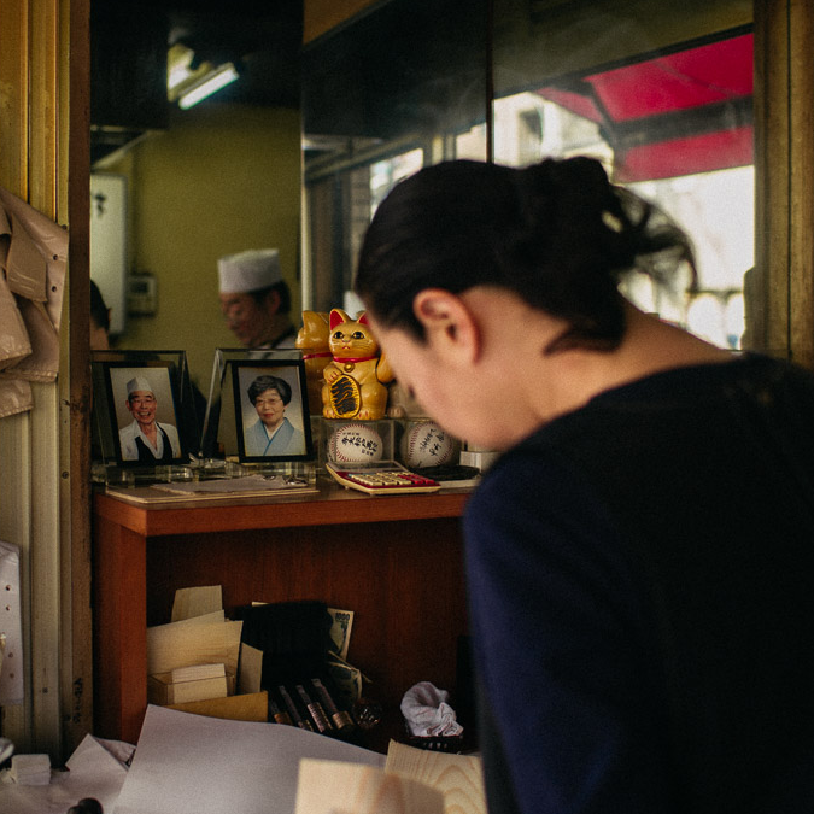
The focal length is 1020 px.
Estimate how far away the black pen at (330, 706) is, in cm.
181.8
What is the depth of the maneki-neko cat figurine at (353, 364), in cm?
193.2
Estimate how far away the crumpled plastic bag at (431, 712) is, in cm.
185.3
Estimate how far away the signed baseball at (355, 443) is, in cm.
192.7
